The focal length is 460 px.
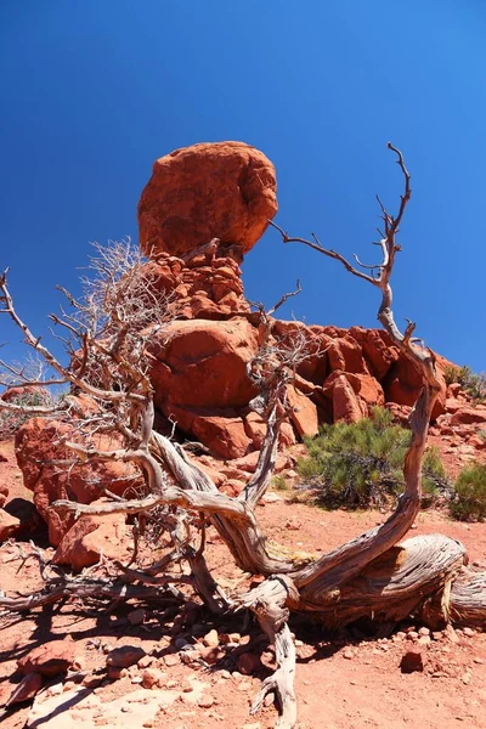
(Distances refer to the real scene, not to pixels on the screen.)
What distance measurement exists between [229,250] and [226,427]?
457 inches

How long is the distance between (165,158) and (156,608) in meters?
24.5

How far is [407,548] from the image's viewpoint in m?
4.33

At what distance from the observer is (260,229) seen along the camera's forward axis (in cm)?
2386

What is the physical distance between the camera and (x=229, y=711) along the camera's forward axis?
10.1 feet

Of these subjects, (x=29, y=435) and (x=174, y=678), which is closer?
(x=174, y=678)

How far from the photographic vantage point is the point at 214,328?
15273 millimetres

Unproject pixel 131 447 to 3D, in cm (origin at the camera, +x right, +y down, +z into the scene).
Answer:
(-122, 91, 500)

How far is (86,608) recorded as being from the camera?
16.8 ft

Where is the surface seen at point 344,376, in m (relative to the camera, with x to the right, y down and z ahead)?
(3.77, 0.43, 16.97)

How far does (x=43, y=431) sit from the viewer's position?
861cm

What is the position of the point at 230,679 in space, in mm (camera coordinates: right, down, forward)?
(-97, 2398, 3471)

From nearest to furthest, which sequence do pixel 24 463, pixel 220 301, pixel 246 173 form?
1. pixel 24 463
2. pixel 220 301
3. pixel 246 173

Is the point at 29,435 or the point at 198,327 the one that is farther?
the point at 198,327

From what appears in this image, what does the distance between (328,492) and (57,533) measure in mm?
5035

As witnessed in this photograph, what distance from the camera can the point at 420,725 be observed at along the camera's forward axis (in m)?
2.87

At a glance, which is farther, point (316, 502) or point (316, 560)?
point (316, 502)

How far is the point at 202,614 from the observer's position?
4566 mm

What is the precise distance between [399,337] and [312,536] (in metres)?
4.08

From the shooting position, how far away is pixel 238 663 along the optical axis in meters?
3.64

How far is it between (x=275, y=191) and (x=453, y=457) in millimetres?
17402

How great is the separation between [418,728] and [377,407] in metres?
12.2

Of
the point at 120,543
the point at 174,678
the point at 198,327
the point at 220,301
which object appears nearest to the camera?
the point at 174,678
